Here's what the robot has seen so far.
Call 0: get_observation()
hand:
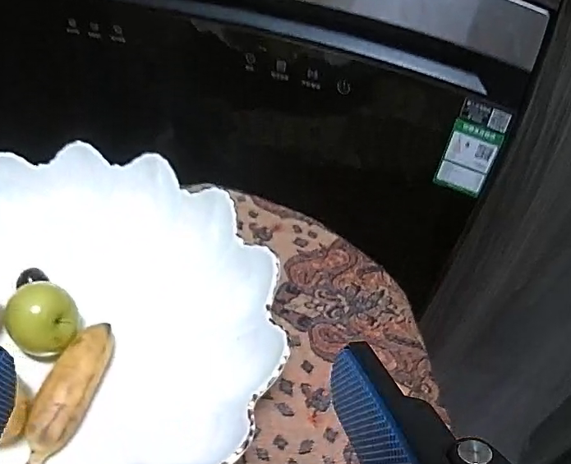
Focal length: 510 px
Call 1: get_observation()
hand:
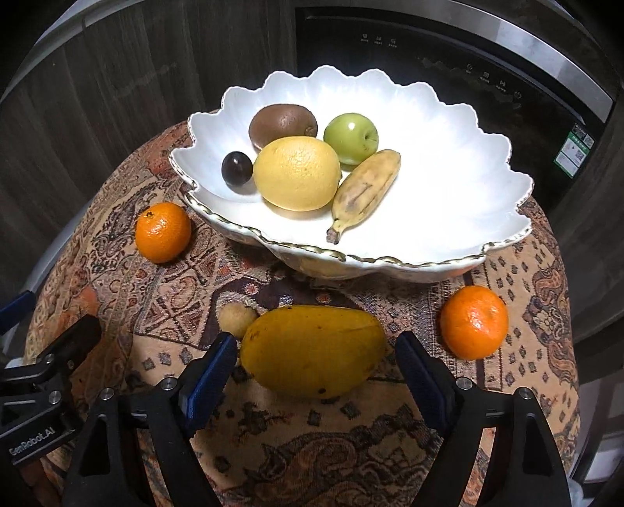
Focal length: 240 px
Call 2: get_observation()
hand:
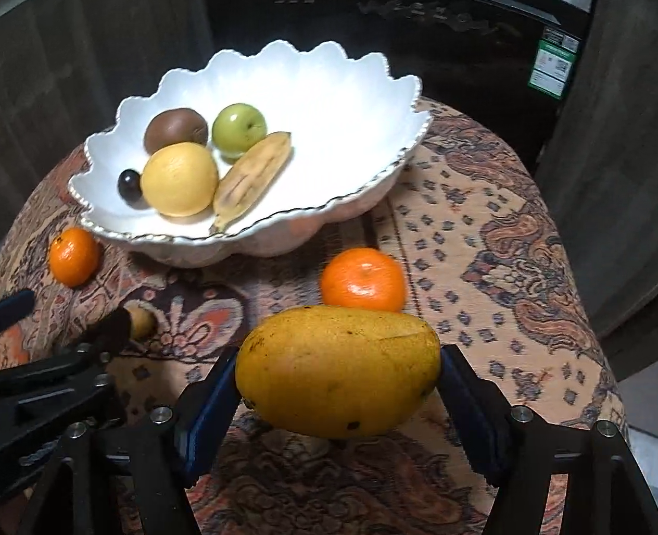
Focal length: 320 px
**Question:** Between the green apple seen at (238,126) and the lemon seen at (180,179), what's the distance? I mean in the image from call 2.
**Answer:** They're about 7.2 centimetres apart.

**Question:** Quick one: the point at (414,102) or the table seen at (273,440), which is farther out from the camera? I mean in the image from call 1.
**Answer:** That's the point at (414,102).

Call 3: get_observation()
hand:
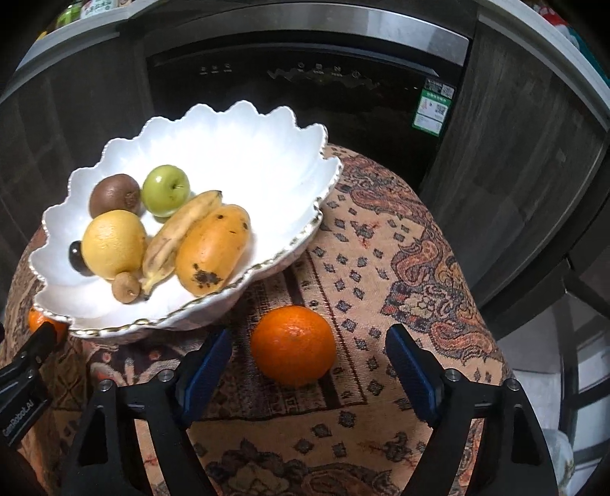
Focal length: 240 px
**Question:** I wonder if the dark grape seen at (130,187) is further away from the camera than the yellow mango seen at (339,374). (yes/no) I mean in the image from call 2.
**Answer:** Yes.

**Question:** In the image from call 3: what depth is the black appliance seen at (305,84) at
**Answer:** 28.8 centimetres or so.

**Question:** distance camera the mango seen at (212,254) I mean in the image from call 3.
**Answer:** About 12.6 centimetres from the camera.

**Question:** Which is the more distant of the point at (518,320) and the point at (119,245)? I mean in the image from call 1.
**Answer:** The farther one is the point at (119,245).

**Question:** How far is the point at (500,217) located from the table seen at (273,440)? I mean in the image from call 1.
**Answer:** Close to 19.7 centimetres.

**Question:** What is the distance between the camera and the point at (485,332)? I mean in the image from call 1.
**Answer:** Depth: 10.7 centimetres.

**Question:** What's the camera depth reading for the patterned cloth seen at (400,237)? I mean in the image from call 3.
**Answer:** About 20.5 centimetres from the camera.

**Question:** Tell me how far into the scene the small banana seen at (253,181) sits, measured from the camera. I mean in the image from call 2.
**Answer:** It's about 21.8 centimetres away.

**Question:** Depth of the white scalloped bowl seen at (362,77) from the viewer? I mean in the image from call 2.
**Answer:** Estimated at 26.5 centimetres.

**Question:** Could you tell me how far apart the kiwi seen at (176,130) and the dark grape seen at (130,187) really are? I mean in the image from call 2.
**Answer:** They're about 6.4 centimetres apart.

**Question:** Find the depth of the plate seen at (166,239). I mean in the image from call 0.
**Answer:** It's 35.9 centimetres away.

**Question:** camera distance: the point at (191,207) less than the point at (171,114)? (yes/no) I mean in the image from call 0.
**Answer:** Yes.

